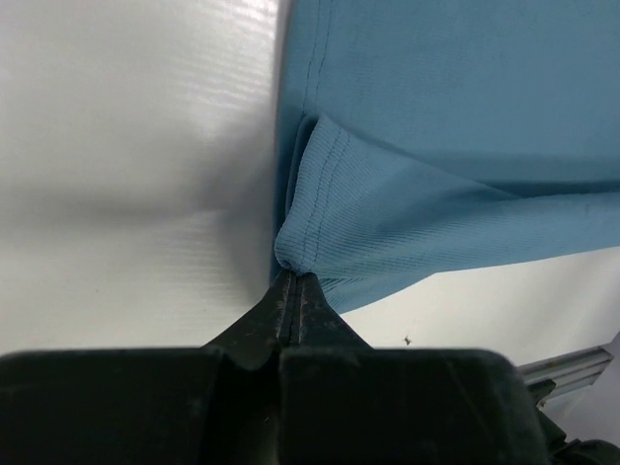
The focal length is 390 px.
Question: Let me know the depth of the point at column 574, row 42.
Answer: Close to 21.6cm.

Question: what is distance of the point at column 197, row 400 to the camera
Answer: About 3.4cm from the camera.

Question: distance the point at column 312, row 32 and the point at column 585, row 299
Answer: Looks like 48.2cm.

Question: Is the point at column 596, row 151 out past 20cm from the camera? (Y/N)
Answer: Y

